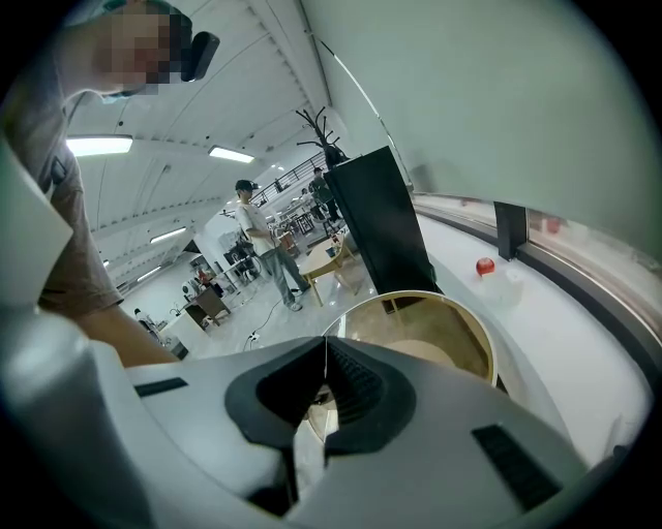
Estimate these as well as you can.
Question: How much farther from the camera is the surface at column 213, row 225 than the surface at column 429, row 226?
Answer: The distance from the camera to the surface at column 213, row 225 exceeds that to the surface at column 429, row 226 by 3.22 m.

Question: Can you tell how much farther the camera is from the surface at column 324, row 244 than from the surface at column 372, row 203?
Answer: Seen from the camera, the surface at column 324, row 244 lies further off than the surface at column 372, row 203 by about 1.30 m.

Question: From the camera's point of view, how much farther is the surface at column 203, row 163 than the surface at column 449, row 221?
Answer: The range offset of the surface at column 203, row 163 beyond the surface at column 449, row 221 is 1.16 m.

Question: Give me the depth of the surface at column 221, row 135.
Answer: The picture puts the surface at column 221, row 135 at a depth of 1.84 m.

